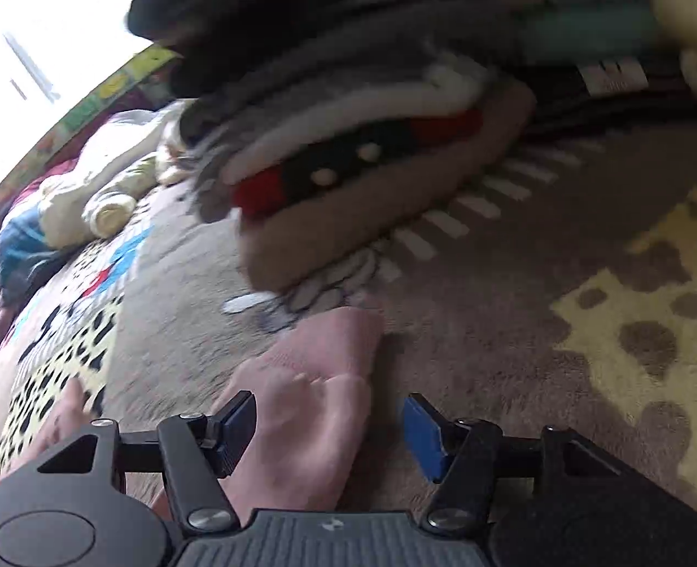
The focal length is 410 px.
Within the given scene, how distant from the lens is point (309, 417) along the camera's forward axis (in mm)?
146

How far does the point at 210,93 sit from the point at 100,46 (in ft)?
4.994

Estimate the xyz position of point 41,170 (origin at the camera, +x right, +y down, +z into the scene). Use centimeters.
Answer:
(-121.3, -47.4, 124.4)

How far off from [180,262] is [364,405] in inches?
14.24

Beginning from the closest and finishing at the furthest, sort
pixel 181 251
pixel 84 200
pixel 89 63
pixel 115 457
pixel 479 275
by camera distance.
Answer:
1. pixel 115 457
2. pixel 479 275
3. pixel 181 251
4. pixel 84 200
5. pixel 89 63

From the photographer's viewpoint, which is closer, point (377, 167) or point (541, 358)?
point (541, 358)

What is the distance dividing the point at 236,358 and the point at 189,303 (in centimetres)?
12.3

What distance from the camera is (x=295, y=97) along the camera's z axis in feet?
0.777

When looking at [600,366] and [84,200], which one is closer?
[600,366]

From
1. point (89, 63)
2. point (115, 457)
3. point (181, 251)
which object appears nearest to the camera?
point (115, 457)

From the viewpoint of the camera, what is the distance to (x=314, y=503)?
118 mm

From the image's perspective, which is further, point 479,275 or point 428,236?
point 428,236

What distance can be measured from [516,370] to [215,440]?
0.113 m

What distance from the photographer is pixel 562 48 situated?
205 mm

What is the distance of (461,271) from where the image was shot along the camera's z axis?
0.669 ft

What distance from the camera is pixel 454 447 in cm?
9.2

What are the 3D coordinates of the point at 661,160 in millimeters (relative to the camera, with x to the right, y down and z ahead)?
(185, -75, 180)

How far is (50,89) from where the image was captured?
1213mm

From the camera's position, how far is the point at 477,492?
63 mm

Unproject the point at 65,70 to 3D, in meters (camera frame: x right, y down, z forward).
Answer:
(-1.136, -0.896, 1.200)

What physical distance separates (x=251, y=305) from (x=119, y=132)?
47.71 inches

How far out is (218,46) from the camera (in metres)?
0.225

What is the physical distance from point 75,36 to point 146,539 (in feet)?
6.054
